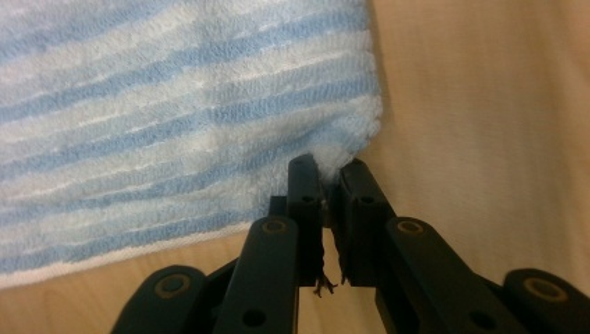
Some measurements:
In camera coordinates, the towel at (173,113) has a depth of 9.0 centimeters.
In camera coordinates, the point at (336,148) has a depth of 9.0 centimeters.
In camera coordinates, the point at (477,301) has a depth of 5.1 centimeters.
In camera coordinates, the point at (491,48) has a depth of 9.7 centimeters.
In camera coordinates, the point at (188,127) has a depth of 9.1 centimeters.
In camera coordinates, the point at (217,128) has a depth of 8.9 centimeters.
